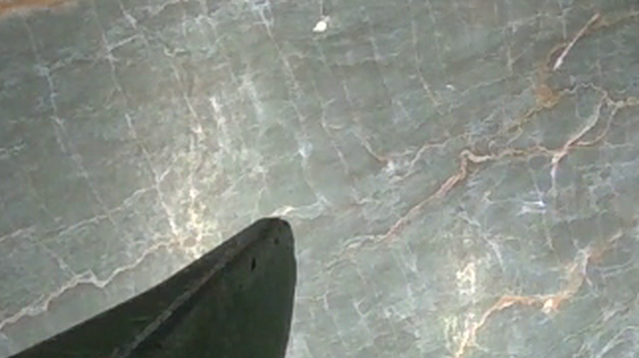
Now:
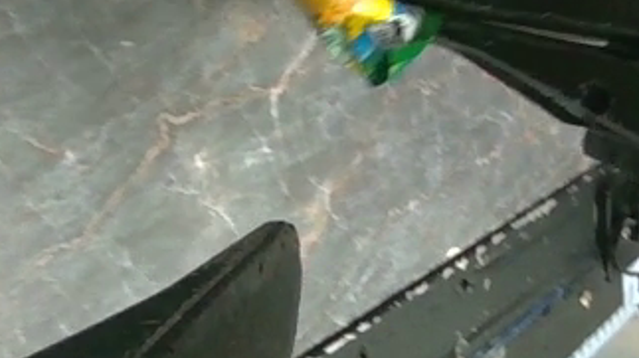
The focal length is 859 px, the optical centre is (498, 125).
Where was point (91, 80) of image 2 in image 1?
[419, 109]
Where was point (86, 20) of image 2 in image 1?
[424, 61]
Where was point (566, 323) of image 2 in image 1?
out of view
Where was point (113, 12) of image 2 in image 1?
[445, 60]
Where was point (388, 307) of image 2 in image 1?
out of view
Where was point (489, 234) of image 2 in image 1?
out of view
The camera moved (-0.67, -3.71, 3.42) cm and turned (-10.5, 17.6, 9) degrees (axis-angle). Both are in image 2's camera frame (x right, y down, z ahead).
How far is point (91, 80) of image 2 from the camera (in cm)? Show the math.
Match in image 1: (419, 109)
Lens distortion: small
With the camera's turn undone = (419, 109) rotated by (10.5, -17.6, -9) degrees = (117, -23)
Disparity in y = -23 − 80 = -103 px
Pixels from centre = -23 − 125 = -148 px
Depth = (focal length × move down − pixels from centre × move ahead) / disparity = (859 × (-3.71) − (-148) × 3.42) / (-103) = (-3186.89 − (-506.16)) / (-103) = -2680.73 / (-103) = 26.0 cm
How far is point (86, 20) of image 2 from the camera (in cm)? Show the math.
Match in image 1: (424, 61)
Lens distortion: small
With the camera's turn undone = (424, 61) rotated by (10.5, -17.6, -9) degrees = (111, -78)
Disparity in y = -78 − 20 = -98 px
Pixels from centre = -78 − 125 = -203 px
Depth = (focal length × move down − pixels from centre × move ahead) / disparity = (859 × (-3.71) − (-203) × 3.42) / (-98) = (-3186.89 − (-694.26)) / (-98) = -2492.63 / (-98) = 25.4 cm
